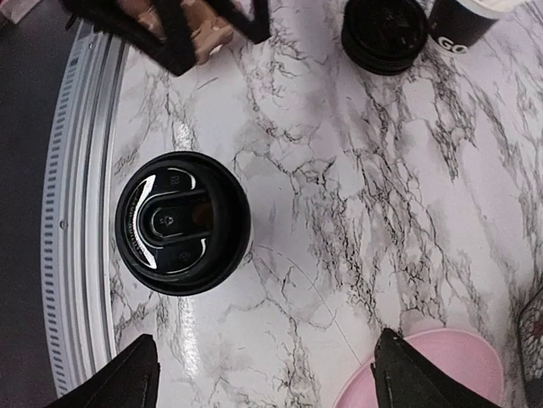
Weighing the black lid at pixel (182,223) against the surface at (372,131) for camera distance, the nearer is the black lid at pixel (182,223).
As far as I can tell, the surface at (460,127) is 274 millimetres from the camera.
The camera is separated from the surface at (135,302) by 283 millimetres.
When the surface at (204,140) and the surface at (157,220) are compared by distance to the camera, the closer is the surface at (157,220).
The z-distance from the camera to the surface at (353,70) is 298 millimetres.
